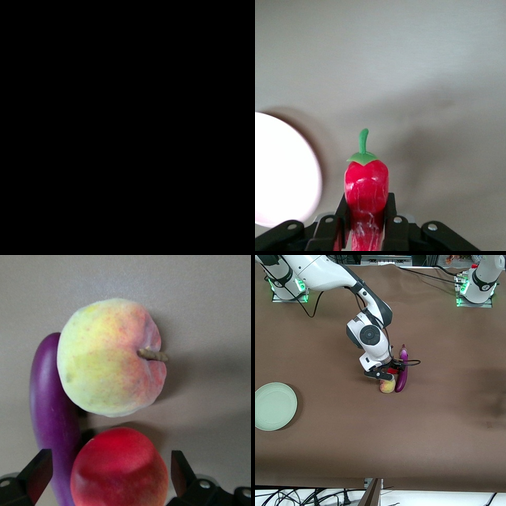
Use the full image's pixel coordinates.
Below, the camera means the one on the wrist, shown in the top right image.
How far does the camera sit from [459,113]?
277 millimetres

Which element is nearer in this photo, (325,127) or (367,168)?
(367,168)

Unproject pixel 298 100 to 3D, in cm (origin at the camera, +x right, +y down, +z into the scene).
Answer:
(-12.7, -3.9, 31.4)

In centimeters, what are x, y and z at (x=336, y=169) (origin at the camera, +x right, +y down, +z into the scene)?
(-7.2, 7.1, 32.9)

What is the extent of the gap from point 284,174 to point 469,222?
307mm

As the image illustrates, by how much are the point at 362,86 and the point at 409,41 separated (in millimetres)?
89

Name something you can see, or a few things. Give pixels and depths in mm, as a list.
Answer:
- chili (366, 183): 130 mm
- plate (262, 167): 342 mm

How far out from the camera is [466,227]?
1.024 ft

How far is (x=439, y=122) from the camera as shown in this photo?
11.20 inches

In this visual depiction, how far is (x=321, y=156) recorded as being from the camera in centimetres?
32.8

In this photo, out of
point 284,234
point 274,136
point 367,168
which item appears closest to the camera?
point 284,234

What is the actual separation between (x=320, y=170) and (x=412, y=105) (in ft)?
0.565

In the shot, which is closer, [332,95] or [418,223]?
[332,95]

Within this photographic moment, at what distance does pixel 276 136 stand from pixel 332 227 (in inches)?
10.20

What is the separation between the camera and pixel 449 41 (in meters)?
0.260

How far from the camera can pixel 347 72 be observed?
11.48 inches

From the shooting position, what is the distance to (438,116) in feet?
0.928

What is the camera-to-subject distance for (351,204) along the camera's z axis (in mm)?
134
